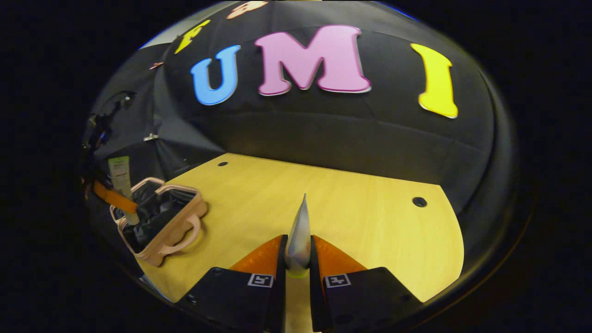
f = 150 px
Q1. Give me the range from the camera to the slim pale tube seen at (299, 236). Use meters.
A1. 0.111

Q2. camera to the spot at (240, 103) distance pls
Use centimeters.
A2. 53.6

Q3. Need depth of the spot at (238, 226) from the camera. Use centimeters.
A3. 34.2

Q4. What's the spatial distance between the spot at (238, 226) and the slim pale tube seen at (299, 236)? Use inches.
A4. 11.7

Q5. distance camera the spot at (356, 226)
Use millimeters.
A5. 326

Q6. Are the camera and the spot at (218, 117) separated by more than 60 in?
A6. no

